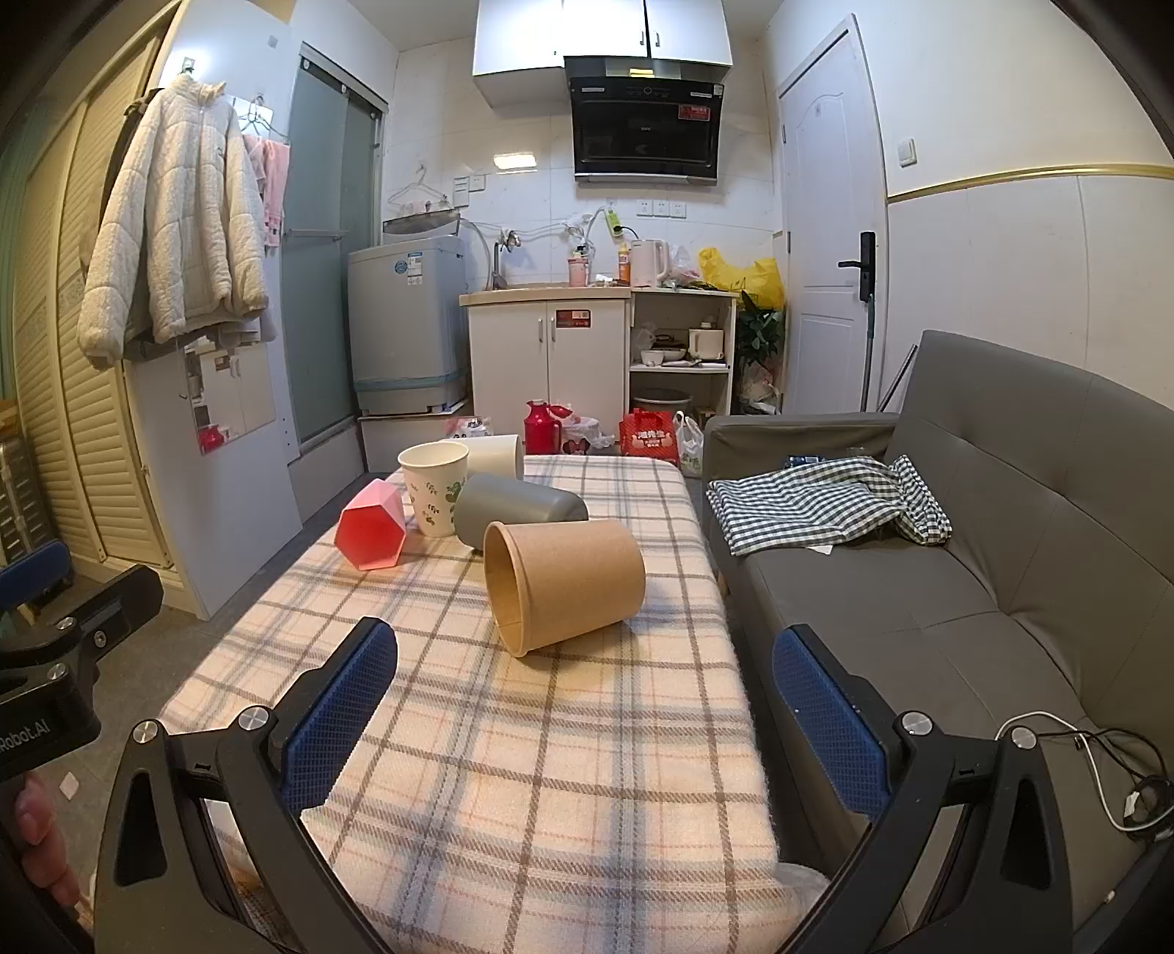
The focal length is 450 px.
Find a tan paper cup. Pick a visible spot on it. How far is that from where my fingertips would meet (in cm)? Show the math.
Where the fingertips would meet: at (591, 616), depth ≈ 12.9 cm
Tan paper cup: at (556, 581), depth ≈ 26.1 cm
Forward = object depth − fingertip depth = 26.1 − 12.9 = 13.2 cm
Right of the fingertips ≈ -1.9 cm
Down from the fingertips ≈ 1.6 cm
Distance = √(forward² + right² + down²) = √(13.2² + (-1.9)² + 1.6²) = 13.4 cm
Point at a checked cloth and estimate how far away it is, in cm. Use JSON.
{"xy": [829, 501], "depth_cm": 84.5}
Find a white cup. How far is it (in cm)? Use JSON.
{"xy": [434, 468], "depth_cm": 40.2}
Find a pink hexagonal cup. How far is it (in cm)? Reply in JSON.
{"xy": [368, 534], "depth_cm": 36.7}
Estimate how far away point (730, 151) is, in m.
1.791
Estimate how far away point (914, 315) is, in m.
0.981
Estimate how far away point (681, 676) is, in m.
0.267
